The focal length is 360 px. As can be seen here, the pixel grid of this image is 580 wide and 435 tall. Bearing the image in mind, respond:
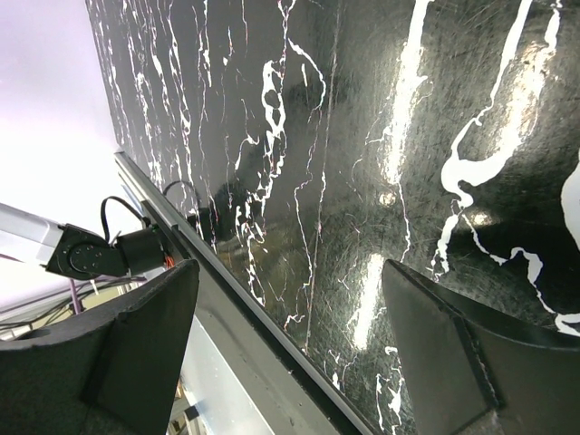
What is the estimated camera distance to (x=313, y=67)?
178mm

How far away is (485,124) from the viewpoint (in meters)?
0.118

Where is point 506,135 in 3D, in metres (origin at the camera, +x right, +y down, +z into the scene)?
(0.069, -0.028, 0.114)

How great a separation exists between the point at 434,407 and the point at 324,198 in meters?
0.124

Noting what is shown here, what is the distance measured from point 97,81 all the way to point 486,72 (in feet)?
2.339

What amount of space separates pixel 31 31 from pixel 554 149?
736mm

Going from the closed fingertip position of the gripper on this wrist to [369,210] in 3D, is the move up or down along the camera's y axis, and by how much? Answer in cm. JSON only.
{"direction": "up", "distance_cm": 2.5}

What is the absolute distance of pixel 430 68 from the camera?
0.420ft

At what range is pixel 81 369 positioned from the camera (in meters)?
0.067

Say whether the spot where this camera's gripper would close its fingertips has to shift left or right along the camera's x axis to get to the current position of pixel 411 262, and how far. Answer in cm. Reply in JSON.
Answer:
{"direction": "right", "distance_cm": 5.6}

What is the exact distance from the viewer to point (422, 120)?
13.6 cm

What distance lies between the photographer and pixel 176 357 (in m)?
0.120

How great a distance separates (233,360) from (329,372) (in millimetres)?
210

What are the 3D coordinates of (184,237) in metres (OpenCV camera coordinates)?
(-0.145, 0.022, 0.472)

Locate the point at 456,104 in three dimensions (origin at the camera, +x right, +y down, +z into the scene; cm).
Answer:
(5.7, -4.1, 12.4)

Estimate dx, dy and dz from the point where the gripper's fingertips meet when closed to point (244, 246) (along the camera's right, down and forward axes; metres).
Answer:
(-0.042, 0.002, 0.164)

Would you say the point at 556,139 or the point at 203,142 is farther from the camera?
the point at 203,142

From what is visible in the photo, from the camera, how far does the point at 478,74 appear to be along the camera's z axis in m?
0.115

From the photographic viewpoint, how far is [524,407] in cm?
6.1

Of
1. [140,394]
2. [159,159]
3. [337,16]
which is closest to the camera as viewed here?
[140,394]

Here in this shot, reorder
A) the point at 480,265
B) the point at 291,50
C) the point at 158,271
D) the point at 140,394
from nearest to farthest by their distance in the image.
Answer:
the point at 140,394 → the point at 480,265 → the point at 291,50 → the point at 158,271

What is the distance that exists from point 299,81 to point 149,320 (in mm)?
144

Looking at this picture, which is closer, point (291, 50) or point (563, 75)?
point (563, 75)

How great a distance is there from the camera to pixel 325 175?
0.635 feet

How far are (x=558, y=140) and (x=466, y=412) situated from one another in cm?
8.0

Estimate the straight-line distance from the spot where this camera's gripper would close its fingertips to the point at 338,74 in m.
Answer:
0.092

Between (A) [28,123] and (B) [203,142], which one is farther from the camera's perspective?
(A) [28,123]
